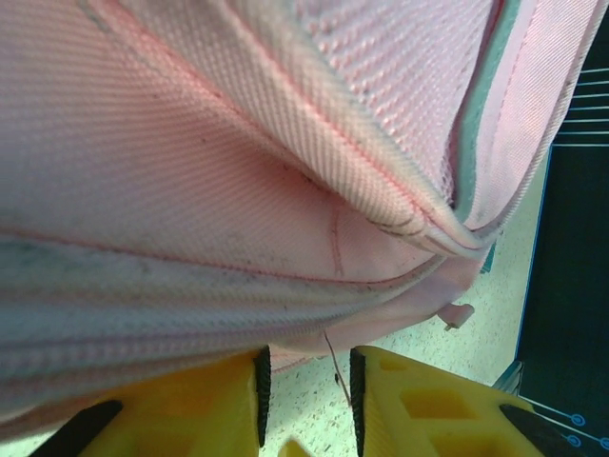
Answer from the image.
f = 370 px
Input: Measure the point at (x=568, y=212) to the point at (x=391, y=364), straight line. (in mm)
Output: About 647 millimeters.
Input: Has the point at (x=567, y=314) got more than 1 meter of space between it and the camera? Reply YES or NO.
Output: NO.
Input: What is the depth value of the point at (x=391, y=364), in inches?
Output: About 3.1 inches.
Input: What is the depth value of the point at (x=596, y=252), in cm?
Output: About 56.2 centimeters.
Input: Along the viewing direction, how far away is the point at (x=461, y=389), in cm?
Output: About 6.7 centimeters.
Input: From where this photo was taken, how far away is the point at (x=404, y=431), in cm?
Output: About 5.5 centimeters.
